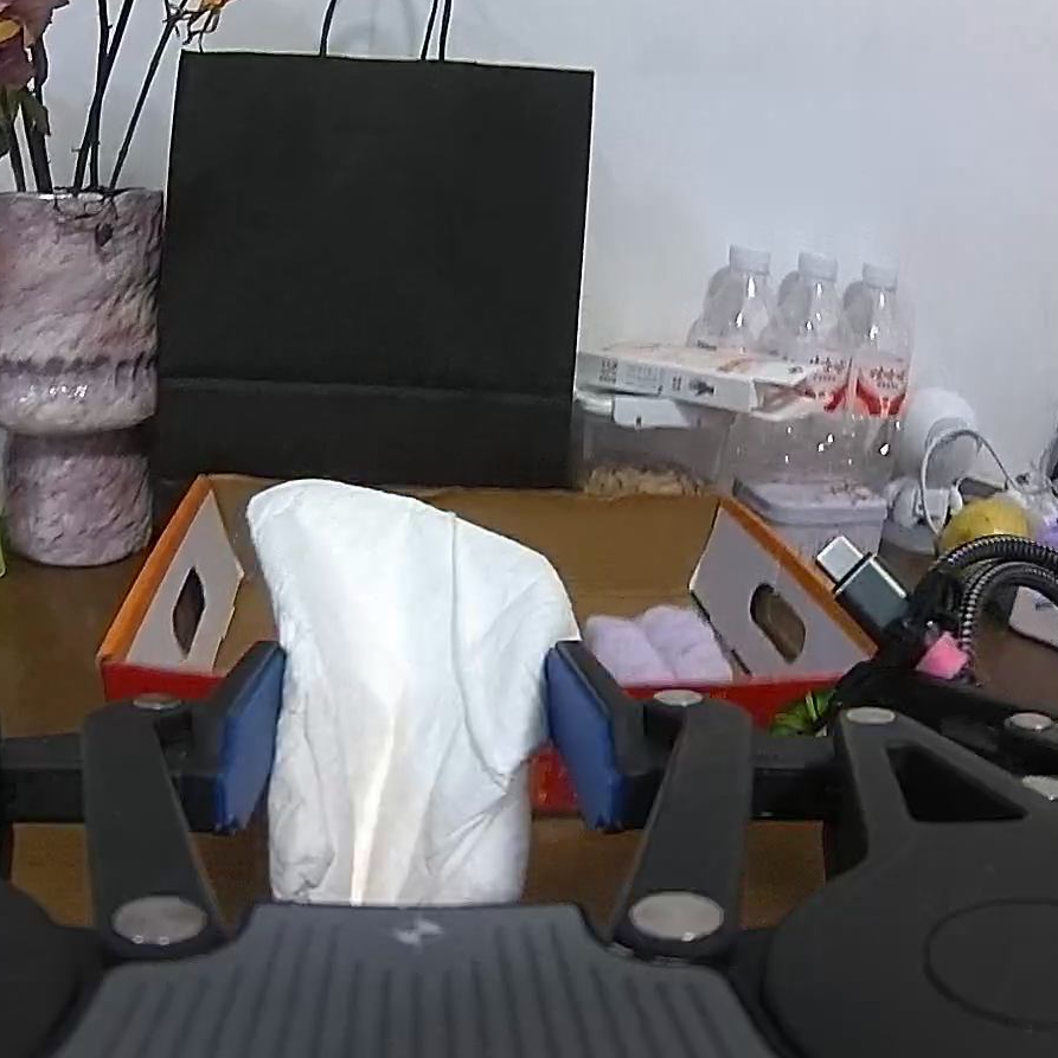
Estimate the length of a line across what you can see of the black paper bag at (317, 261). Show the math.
Real size ≈ 25.1 cm
Opposite edges: (163, 254), (581, 273)
Size in pixels = √((581 − 163)² + (273 − 254)²) = 418 px
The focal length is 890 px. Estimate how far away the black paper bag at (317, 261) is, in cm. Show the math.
Distance = focal length × real size / size in pixels = 890 × 25.1 / 418 = 53.4 cm
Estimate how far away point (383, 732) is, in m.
0.136
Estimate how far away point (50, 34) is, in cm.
55.4
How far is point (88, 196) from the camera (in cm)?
47.4
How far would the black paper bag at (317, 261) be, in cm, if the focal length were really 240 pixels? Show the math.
Distance = focal length × real size / size in pixels = 240 × 25.1 / 418 = 14.4 cm
